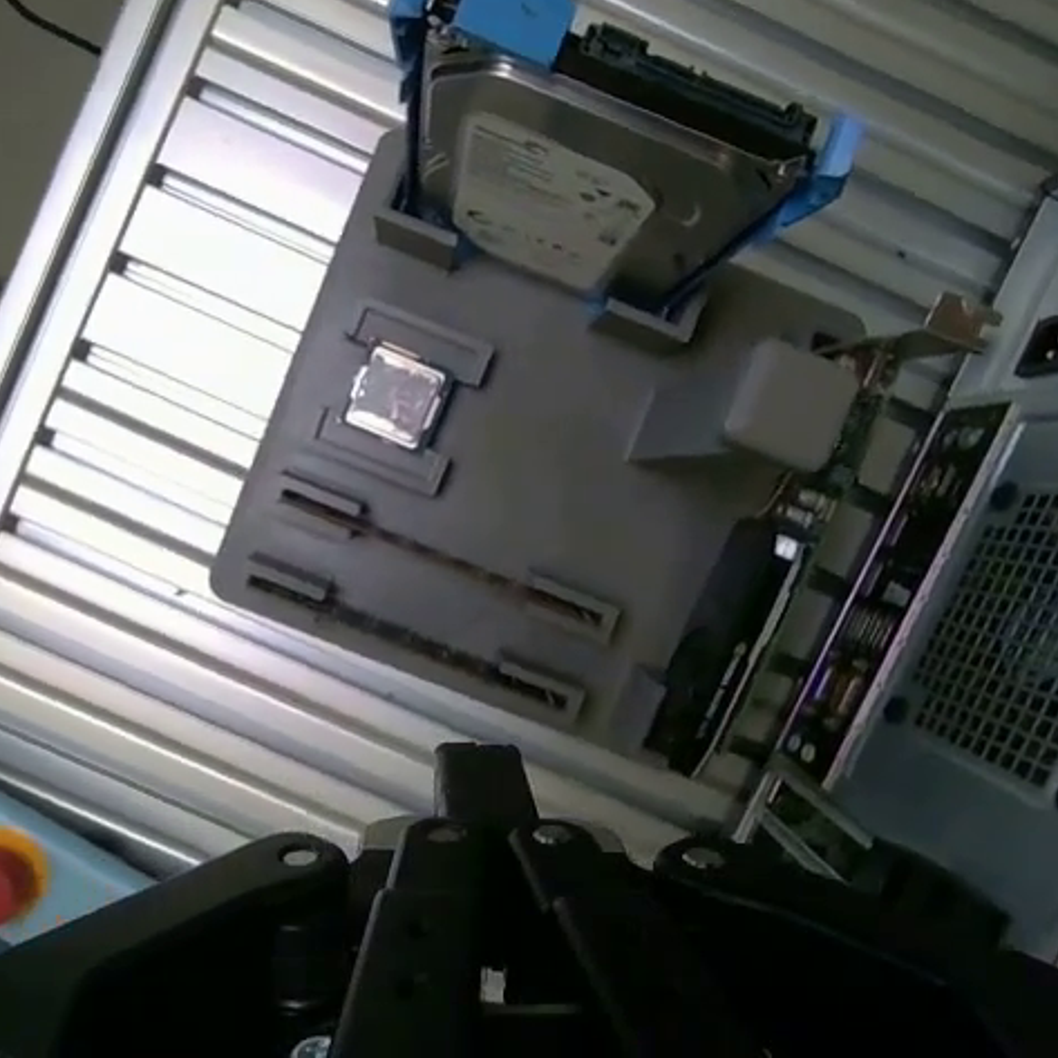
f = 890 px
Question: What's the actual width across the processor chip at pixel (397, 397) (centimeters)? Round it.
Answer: Just about 4 cm.

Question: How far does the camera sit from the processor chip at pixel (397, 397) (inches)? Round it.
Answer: Roughly 14 in from the viewpoint.

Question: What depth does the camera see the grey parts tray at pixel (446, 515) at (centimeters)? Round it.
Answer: The grey parts tray at pixel (446, 515) sits about 36 cm away.

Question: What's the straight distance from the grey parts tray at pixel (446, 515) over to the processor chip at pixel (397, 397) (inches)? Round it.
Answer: Around 2 in.

